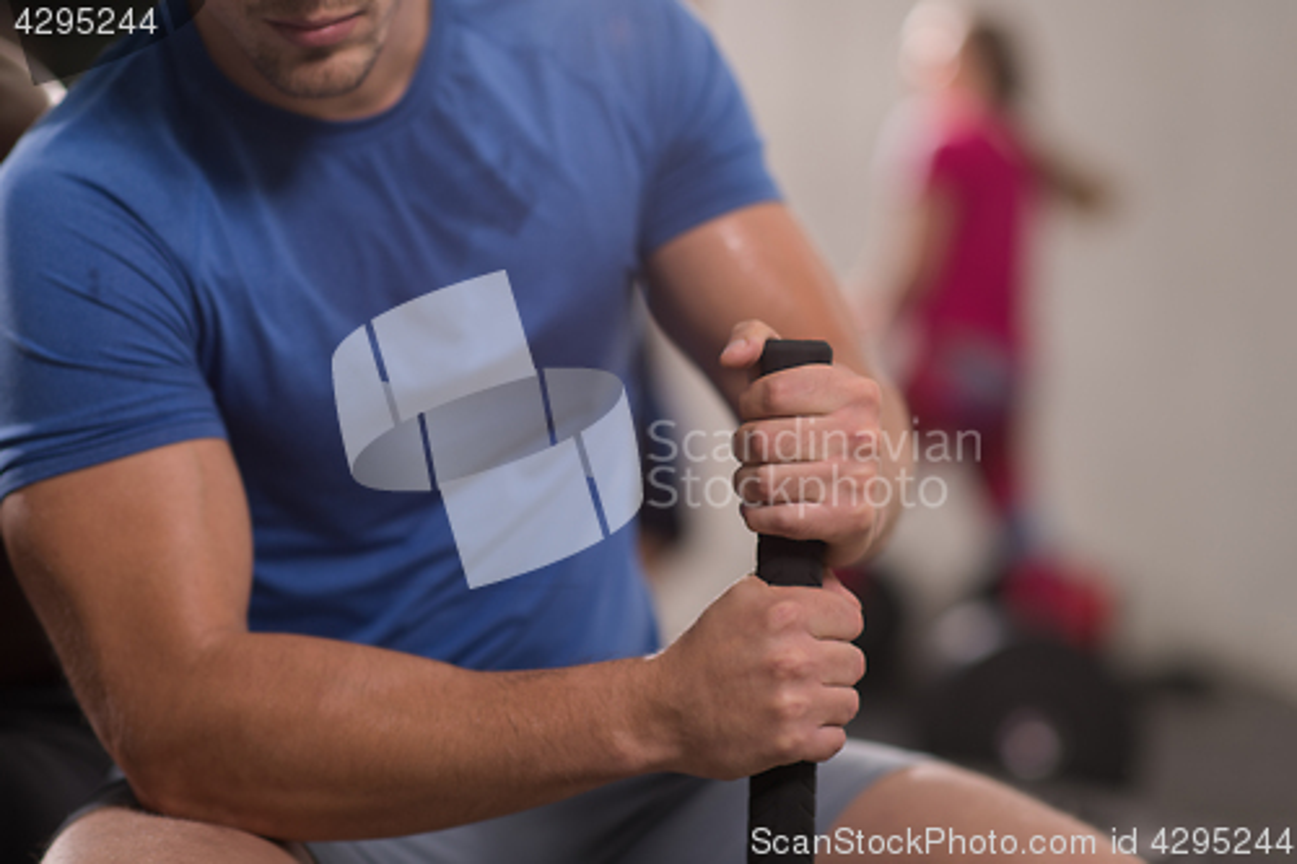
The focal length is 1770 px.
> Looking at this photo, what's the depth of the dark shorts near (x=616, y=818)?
approx. 41.1in
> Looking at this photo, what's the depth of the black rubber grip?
approx. 35.6in
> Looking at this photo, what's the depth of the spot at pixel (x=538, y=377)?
approx. 37.7in
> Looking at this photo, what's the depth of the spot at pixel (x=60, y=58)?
approx. 37.7in
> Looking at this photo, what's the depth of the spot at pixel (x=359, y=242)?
approx. 37.4in
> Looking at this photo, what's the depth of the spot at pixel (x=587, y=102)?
approx. 40.3in
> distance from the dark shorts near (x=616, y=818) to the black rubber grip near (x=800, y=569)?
approx. 9.1in
